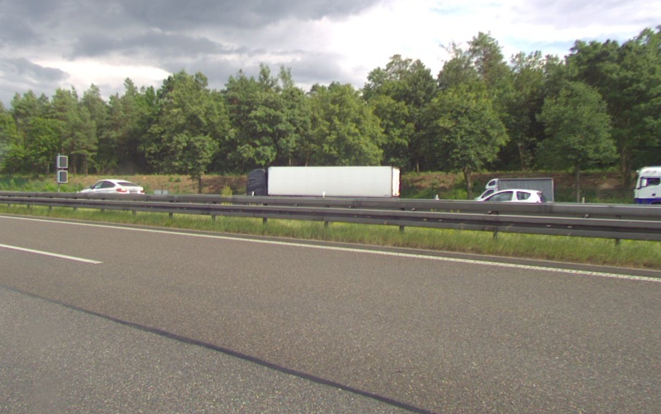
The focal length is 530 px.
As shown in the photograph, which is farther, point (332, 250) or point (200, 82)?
point (200, 82)

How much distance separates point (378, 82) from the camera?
255 ft

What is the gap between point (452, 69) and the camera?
75.5 meters

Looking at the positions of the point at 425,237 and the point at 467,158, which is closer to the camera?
the point at 425,237

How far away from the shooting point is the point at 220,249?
1065 centimetres

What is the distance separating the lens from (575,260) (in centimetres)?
932

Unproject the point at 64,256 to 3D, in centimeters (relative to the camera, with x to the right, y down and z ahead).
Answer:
(-501, 93, 964)

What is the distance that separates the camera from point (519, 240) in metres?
10.1

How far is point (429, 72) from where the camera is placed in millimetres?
68036

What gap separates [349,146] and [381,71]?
25.5m

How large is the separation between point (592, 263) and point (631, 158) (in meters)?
55.8

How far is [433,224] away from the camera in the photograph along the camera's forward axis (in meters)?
11.1

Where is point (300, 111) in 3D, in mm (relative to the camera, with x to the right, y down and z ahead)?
(-3724, -11315, 64866)

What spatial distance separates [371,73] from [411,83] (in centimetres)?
1187

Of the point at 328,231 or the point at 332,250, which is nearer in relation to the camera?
the point at 332,250

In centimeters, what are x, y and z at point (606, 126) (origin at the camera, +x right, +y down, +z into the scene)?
(2428, -701, 5003)

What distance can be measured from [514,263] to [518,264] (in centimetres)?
100

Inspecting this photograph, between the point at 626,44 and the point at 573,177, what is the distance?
14442 millimetres

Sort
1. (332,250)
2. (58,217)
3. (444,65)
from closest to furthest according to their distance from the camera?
(332,250), (58,217), (444,65)

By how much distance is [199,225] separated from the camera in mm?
14620

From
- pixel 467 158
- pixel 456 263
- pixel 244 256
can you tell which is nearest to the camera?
pixel 456 263

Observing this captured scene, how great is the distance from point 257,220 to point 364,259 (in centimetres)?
644

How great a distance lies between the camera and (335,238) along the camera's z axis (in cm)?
1202
